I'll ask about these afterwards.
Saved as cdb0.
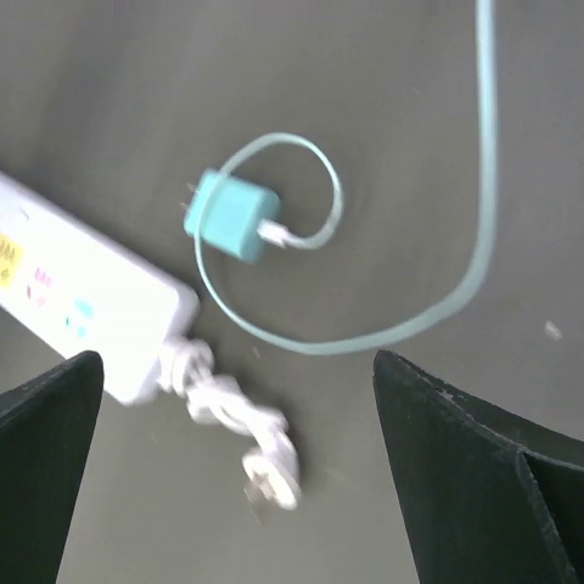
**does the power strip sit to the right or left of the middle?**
left

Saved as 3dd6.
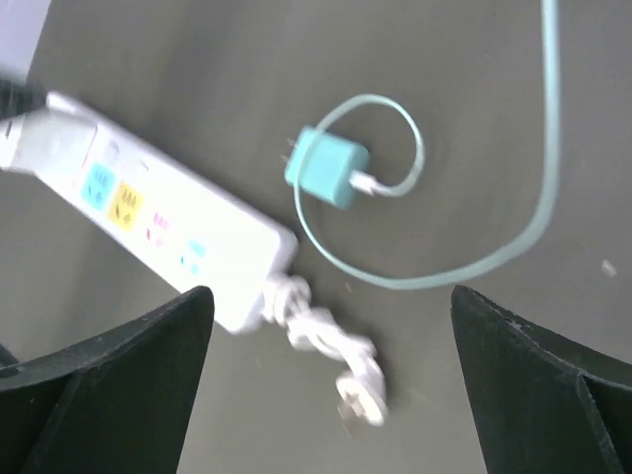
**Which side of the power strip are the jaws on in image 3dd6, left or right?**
right

